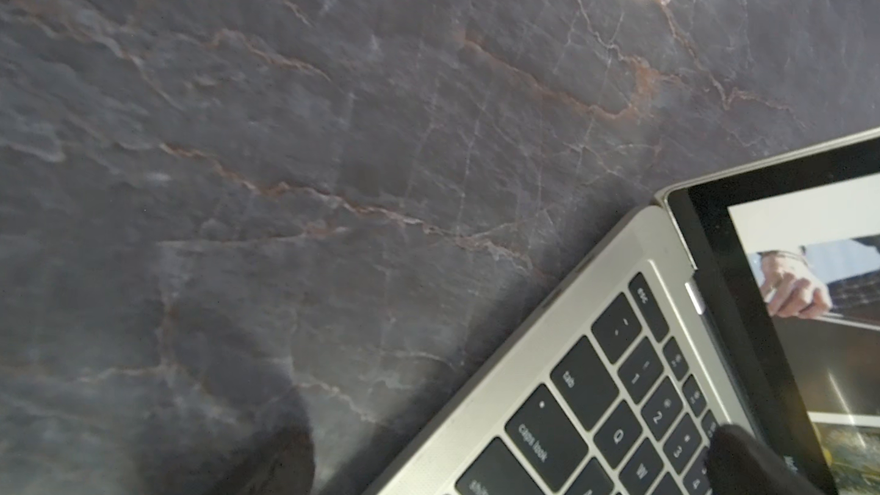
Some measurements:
**Question:** Left/right offset of the laptop with respect to the end effector? Answer in a sentence.
**Answer:** The lateral shift required before the jaws line up with the laptop is 10.5 cm right.

**Question:** How far forward is the laptop, measured from the fingertips along where the gripper points? Answer in a sentence.
**Answer:** The gripper's remaining advance to be level with the laptop is 4.2 cm.

**Question:** State the up/down offset of the laptop from the gripper's pointing line in the end effector's frame. Answer in a sentence.
**Answer:** Relative to where the jaws point in the wrist view, the laptop is 0.9 cm up.

